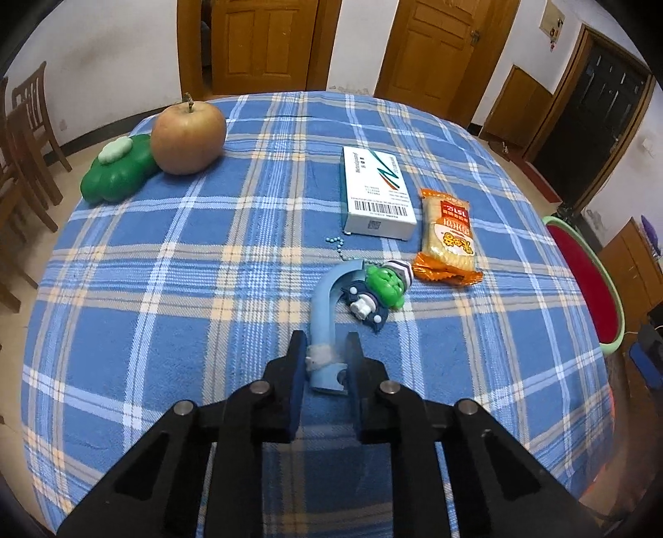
Operator: What's the z-distance of the orange snack packet from the camera? No need to be exact. Write numbers in words. Answer "not visible" if you can't see it.
Robot: sixteen centimetres
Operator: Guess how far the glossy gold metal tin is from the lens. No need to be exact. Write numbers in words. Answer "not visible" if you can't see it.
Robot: not visible
Operator: What distance is the green toy keychain from the camera at? No need to be exact. Write numbers in words. Answer "not visible" if you can't see it.
Robot: thirteen centimetres
Operator: Point to the blue plaid table. Answer "not visible" if you can't see it.
Robot: <186, 269>
Operator: Point to the apple. Answer "not visible" if you can't see it.
Robot: <189, 135>
